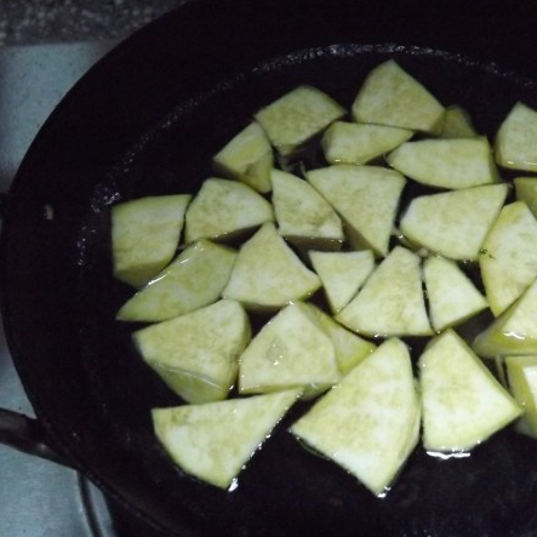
Prompt: Can I get the width of the diced vegetable chunk @ (x=367, y=418) in mm? No need to be exact. Leave out the unit.
Response: 42

